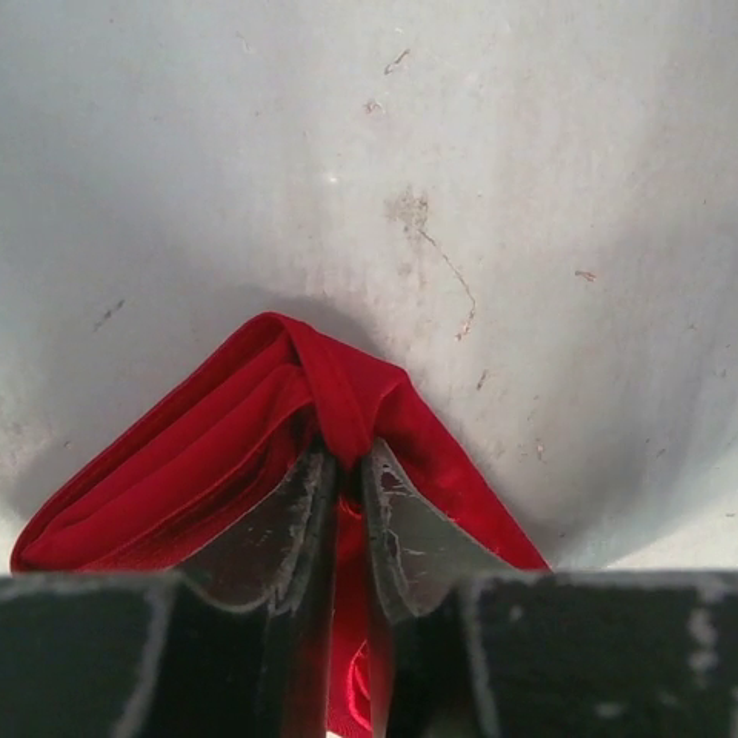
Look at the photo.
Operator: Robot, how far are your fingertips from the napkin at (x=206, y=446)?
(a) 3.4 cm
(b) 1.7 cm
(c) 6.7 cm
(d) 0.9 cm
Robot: a
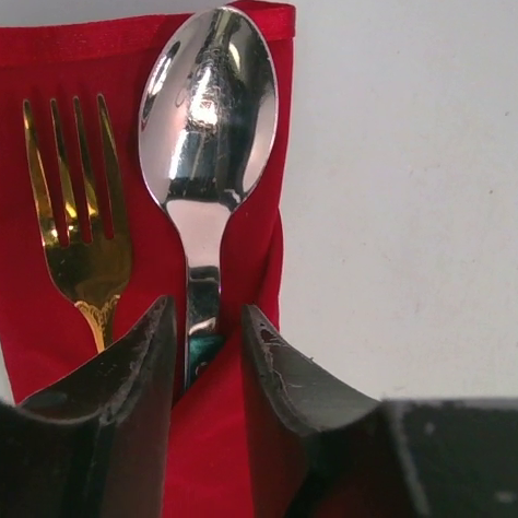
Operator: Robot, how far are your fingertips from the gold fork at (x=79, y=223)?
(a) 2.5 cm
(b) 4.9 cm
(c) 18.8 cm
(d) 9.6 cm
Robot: b
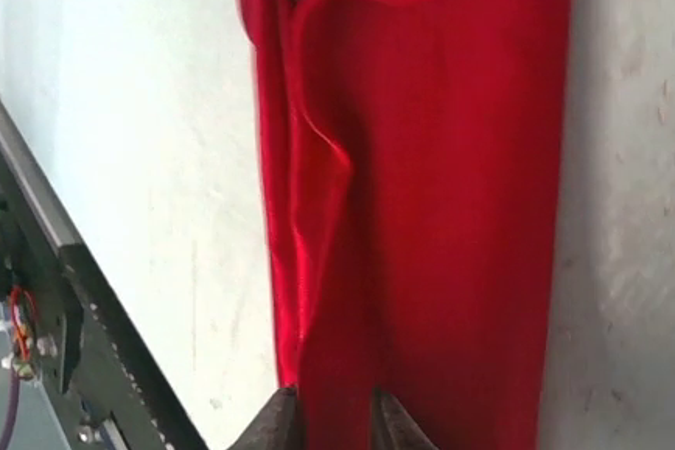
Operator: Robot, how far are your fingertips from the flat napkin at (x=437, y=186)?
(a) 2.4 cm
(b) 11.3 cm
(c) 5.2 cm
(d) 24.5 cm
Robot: c
